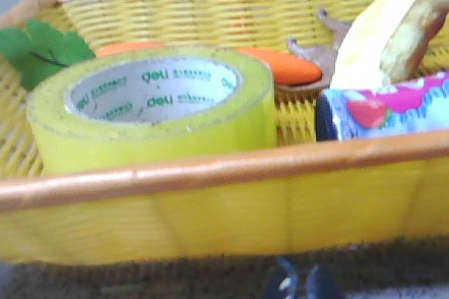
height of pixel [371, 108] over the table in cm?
5 cm

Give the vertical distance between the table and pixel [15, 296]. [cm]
0 cm

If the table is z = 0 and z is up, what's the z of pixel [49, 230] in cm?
4 cm

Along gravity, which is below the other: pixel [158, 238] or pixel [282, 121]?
pixel [282, 121]

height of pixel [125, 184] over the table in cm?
7 cm

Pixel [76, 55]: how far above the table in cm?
4 cm

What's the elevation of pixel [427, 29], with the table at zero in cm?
5 cm

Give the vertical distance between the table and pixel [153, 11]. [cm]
5 cm

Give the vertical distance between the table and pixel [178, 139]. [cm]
6 cm

